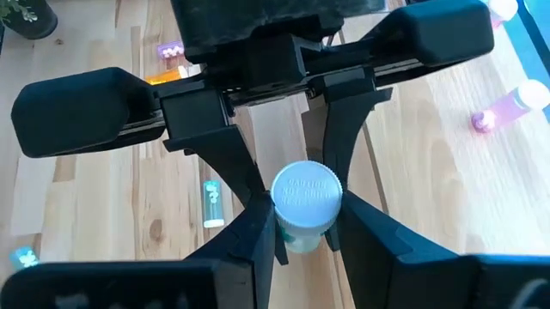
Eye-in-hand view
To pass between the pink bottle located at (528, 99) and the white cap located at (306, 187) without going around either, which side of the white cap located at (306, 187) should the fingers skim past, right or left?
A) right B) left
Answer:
A
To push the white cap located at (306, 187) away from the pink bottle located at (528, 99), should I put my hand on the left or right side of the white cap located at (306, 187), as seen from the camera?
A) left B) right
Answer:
B
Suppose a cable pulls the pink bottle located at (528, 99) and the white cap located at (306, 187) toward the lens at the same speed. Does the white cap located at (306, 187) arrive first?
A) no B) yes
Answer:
B
